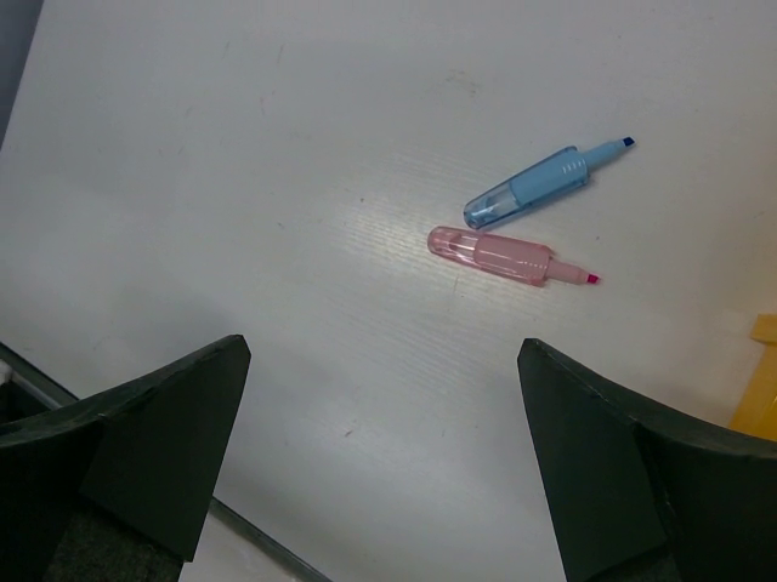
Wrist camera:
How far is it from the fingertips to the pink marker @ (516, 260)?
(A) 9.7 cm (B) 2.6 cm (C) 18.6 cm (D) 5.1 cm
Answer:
C
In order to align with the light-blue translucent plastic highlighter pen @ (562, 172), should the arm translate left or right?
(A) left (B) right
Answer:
B
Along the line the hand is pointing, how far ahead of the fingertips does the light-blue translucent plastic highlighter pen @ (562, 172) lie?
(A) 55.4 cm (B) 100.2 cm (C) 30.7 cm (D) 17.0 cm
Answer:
D
